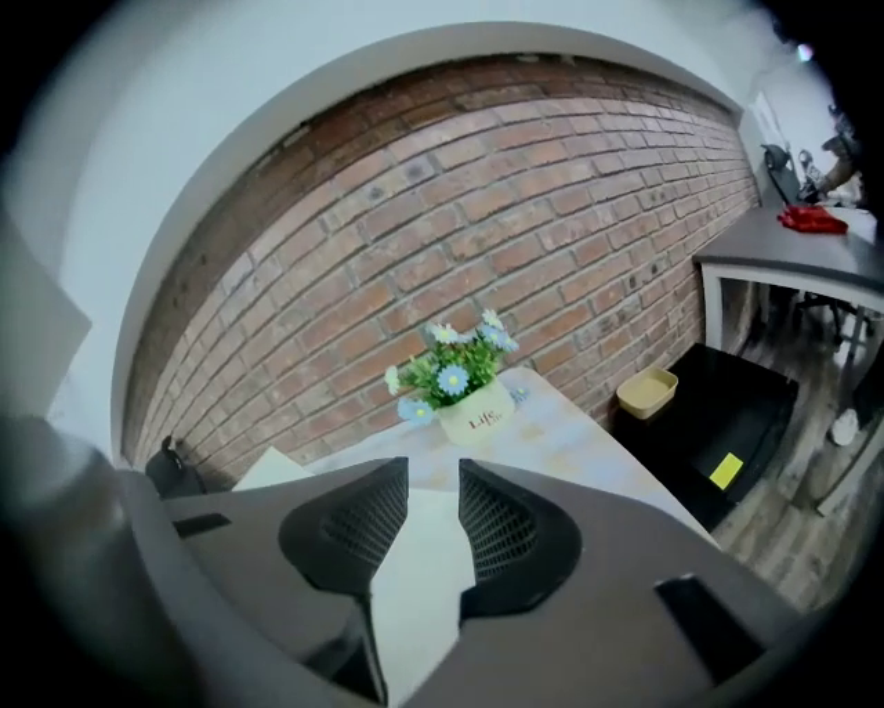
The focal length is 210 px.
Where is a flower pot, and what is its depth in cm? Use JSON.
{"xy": [477, 416], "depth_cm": 29.5}
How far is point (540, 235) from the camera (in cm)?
37.3
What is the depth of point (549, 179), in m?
0.34
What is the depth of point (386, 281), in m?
0.39
